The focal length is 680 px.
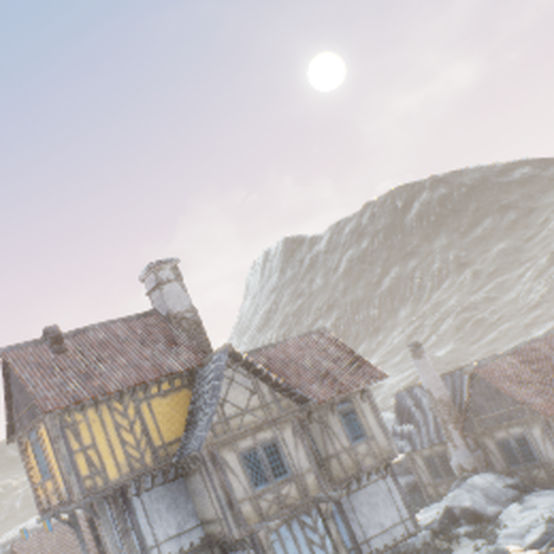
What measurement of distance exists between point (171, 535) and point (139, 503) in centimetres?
158

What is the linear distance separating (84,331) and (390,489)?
13.7 m

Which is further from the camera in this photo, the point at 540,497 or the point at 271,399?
the point at 540,497

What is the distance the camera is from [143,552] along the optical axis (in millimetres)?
22295

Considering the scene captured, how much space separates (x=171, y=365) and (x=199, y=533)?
603 centimetres

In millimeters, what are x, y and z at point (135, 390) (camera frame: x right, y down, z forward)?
(-5187, 4166, 23666)

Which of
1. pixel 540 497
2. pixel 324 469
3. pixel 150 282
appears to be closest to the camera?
pixel 324 469

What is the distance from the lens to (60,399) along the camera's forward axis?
22.0m

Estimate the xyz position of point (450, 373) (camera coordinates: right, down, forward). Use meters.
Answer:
(8.82, 5.37, 38.38)

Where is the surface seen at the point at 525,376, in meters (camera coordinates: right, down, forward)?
(11.16, 4.80, 34.18)

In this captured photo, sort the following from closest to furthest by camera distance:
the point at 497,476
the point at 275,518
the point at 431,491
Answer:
1. the point at 275,518
2. the point at 497,476
3. the point at 431,491

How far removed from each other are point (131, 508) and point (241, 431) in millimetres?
4612

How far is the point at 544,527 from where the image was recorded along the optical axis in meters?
25.4

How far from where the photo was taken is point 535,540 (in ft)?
80.3

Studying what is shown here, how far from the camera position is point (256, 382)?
2475 centimetres

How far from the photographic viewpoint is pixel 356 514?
26.8 metres

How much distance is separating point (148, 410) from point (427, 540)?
12320 millimetres

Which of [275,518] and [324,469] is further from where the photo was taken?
[324,469]

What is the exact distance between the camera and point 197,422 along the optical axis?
23.7m

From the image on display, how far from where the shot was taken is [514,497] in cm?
3087

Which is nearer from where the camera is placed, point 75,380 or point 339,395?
point 75,380

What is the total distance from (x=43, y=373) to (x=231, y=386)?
6.67m

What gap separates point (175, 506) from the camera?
23689 millimetres
